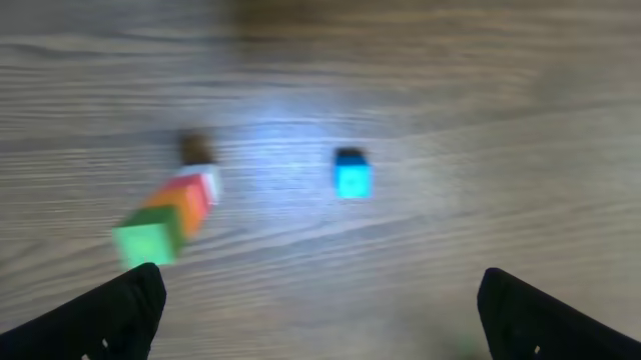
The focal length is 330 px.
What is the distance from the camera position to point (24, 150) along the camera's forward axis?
10.19 inches

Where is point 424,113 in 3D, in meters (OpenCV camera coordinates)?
(0.084, -0.056, 0.262)

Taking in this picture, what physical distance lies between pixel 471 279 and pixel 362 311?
0.112 metres

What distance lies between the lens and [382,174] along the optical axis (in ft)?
0.911

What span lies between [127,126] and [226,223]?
0.362ft

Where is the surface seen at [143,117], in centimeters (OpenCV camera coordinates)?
(-13.6, -5.1, 25.4)

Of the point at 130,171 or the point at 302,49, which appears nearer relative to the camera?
the point at 302,49

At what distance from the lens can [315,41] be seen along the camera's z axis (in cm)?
24.0

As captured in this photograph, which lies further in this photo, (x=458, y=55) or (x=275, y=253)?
(x=275, y=253)

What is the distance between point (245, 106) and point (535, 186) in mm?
258

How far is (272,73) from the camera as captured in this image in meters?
0.246

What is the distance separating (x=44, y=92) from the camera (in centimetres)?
24.5

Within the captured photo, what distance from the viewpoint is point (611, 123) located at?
271 millimetres

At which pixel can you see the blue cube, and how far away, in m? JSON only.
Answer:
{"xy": [352, 177], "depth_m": 0.249}

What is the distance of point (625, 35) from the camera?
24.8 cm

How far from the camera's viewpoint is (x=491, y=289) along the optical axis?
0.093 meters

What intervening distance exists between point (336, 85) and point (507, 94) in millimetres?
137

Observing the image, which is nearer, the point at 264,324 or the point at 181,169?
the point at 181,169
